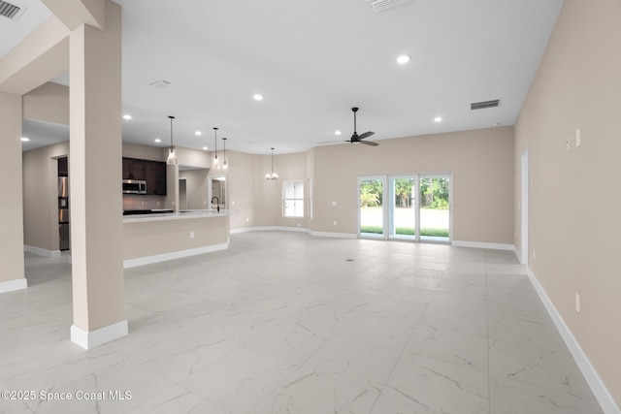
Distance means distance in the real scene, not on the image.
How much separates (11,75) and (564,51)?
6129mm

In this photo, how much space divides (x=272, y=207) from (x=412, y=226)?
5.65m

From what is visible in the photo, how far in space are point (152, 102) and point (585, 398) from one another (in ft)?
21.7

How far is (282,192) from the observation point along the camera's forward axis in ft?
38.2

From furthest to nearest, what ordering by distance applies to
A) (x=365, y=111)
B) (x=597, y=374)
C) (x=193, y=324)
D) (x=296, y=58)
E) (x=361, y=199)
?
1. (x=361, y=199)
2. (x=365, y=111)
3. (x=296, y=58)
4. (x=193, y=324)
5. (x=597, y=374)

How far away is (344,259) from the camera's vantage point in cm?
611

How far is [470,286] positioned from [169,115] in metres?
6.47

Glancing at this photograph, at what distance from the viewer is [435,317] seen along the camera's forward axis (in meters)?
3.09

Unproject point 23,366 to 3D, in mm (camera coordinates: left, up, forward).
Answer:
(2214, -1229, 2225)

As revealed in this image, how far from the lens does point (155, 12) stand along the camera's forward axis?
279cm

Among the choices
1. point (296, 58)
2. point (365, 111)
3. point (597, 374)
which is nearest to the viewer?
point (597, 374)

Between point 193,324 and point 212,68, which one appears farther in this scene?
point 212,68

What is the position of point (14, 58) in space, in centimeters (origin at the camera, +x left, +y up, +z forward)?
(355, 178, 346)

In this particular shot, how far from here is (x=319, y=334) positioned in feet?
8.87

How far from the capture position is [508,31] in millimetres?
3107

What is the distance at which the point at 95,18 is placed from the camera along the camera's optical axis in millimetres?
2432

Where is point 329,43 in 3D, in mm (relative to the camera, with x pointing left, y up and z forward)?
(-219, 1901, 3340)

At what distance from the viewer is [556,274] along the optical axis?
9.76ft

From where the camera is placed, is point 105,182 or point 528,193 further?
point 528,193

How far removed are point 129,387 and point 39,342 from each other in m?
1.36

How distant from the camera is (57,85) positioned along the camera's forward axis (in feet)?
15.5

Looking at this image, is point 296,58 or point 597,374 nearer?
point 597,374

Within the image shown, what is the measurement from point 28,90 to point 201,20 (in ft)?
10.1
